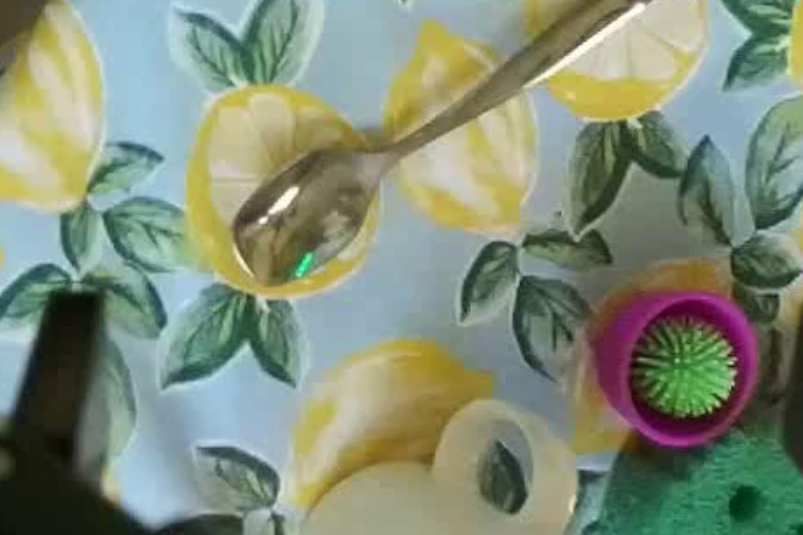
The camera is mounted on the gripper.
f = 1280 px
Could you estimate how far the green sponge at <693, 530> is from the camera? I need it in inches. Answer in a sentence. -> In camera coordinates, the green sponge at <693, 530> has a depth of 18.9 inches.
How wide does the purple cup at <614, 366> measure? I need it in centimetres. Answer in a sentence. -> The estimated width of the purple cup at <614, 366> is 6.4 centimetres.
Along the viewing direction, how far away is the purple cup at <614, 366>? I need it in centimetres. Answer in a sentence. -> Along the camera's viewing axis, the purple cup at <614, 366> is 48.2 centimetres out.
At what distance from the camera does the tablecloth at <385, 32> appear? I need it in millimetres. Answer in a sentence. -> The estimated depth of the tablecloth at <385, 32> from the camera is 472 millimetres.
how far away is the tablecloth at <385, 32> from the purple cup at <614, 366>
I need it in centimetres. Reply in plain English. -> Straight-line distance, the purple cup at <614, 366> to the tablecloth at <385, 32>: 15.2 centimetres.
